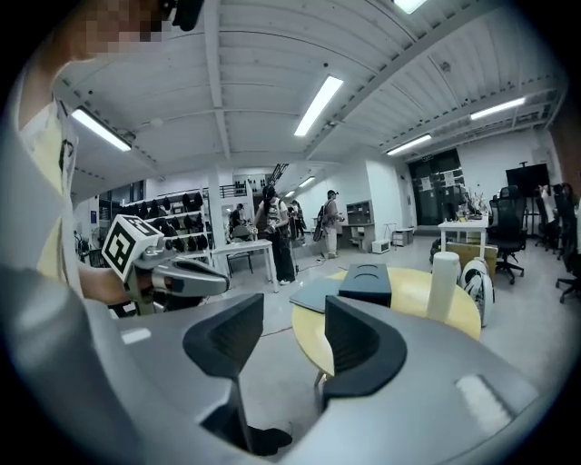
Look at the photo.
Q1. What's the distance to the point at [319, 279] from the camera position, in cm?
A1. Roughly 60.1 centimetres.

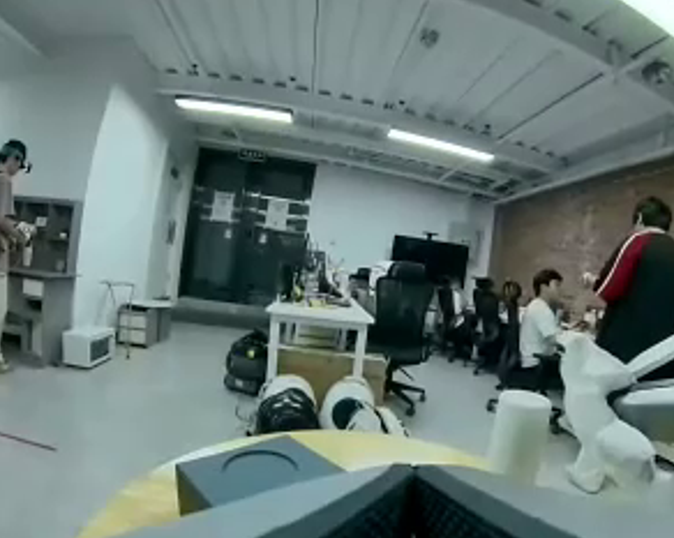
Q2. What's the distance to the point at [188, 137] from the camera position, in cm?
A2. Roughly 483.7 centimetres.

